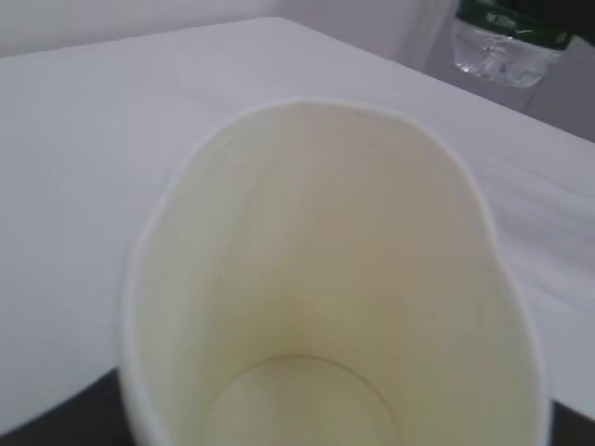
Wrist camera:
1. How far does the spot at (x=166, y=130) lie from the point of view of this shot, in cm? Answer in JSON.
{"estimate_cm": 35.0}
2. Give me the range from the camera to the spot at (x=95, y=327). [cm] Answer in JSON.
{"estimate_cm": 19.8}
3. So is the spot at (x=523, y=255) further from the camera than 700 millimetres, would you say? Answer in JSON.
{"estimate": false}
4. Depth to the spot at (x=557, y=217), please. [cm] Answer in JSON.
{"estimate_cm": 37.8}
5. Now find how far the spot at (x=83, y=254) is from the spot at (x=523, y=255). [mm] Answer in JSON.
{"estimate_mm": 278}
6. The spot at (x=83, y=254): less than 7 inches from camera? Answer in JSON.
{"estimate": false}
